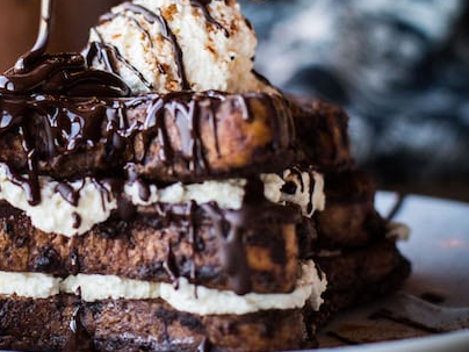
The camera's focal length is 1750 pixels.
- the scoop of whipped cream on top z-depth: 47 centimeters.
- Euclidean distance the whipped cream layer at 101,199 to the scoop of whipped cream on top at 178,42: 5 centimeters.
